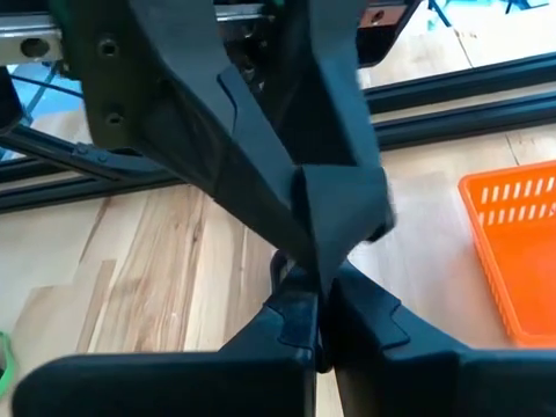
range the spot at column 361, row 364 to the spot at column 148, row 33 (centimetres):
8
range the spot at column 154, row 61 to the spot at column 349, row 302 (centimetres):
7
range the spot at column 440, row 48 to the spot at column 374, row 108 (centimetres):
13
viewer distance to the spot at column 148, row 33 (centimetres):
8
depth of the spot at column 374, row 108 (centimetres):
38
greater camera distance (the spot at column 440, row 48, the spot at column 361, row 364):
spot at column 440, row 48
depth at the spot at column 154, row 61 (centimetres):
9
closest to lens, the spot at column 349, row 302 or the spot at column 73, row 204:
spot at column 349, row 302
